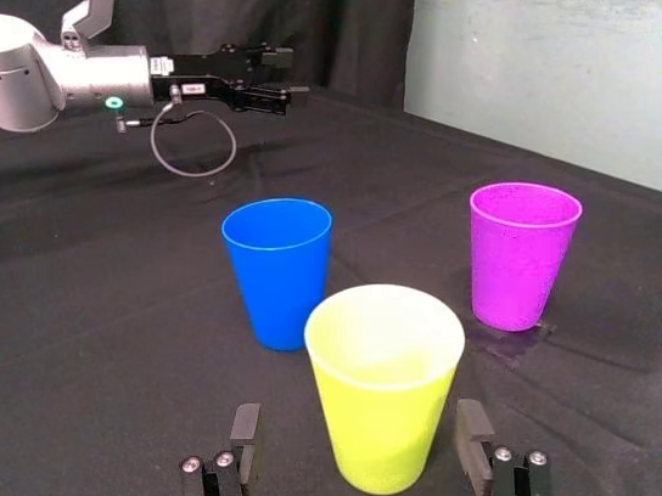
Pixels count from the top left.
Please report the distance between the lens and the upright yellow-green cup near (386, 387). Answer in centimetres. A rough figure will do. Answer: 17
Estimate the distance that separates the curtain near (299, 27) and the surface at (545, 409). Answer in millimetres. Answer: 858
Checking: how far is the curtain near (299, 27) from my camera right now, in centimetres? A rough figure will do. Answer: 92
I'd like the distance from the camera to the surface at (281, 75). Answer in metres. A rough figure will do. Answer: 0.96
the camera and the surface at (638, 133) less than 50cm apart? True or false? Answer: false
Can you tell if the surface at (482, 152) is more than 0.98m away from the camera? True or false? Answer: false
